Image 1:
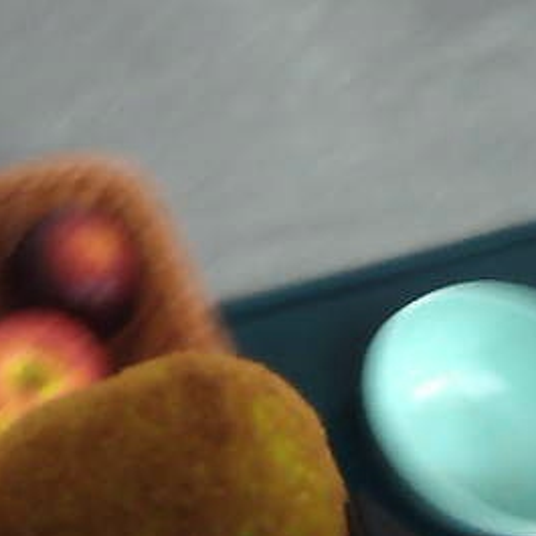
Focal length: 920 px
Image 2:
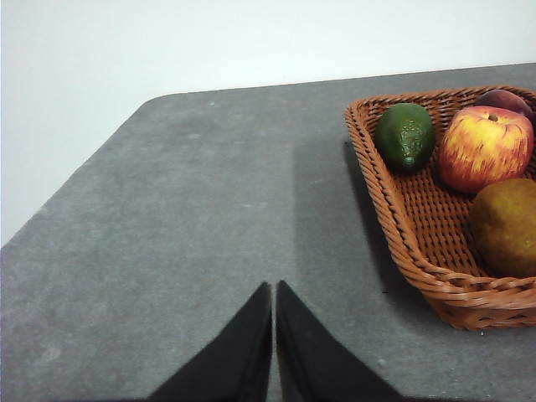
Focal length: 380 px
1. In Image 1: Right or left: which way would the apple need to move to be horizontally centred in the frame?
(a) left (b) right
b
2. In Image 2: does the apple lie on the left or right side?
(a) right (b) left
a
